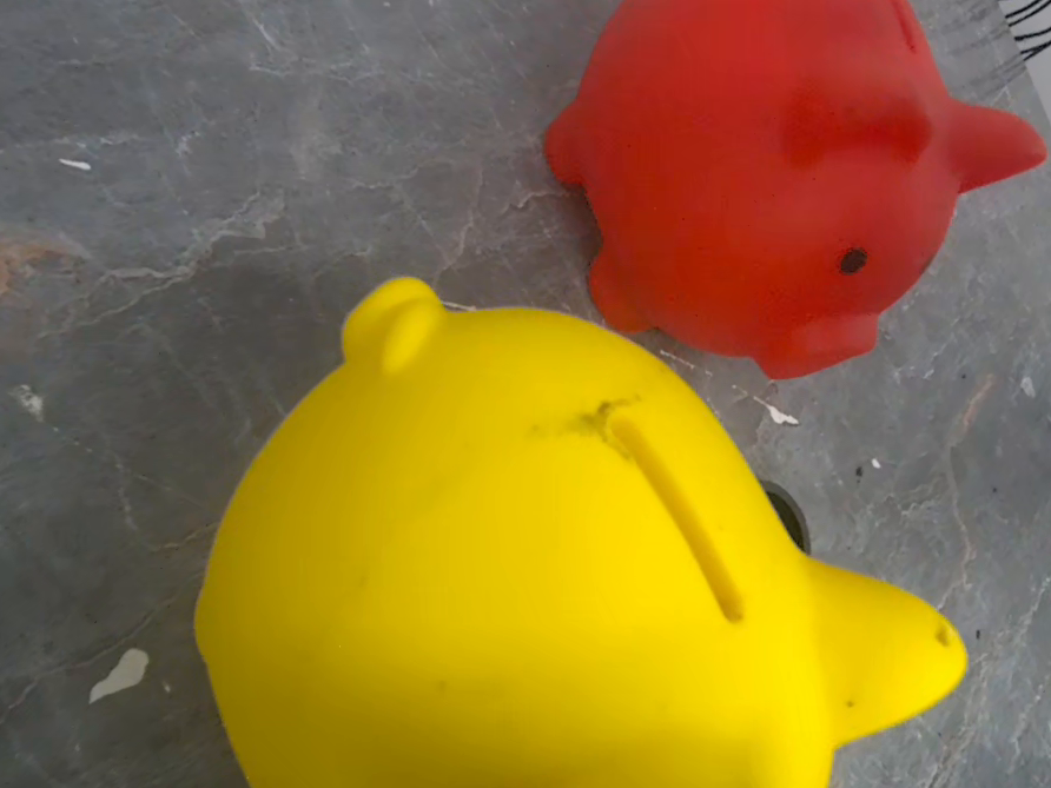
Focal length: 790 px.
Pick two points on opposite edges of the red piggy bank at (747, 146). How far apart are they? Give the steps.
Actual size ≈ 10.8 cm
Edge pixels: (610, 20), (906, 291)
Size in pixels = sqrt((906 - 610)^2 + (291 - 20)^2) = 401 px
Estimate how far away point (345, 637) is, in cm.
10.5
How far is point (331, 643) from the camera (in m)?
0.105
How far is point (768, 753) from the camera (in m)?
0.109
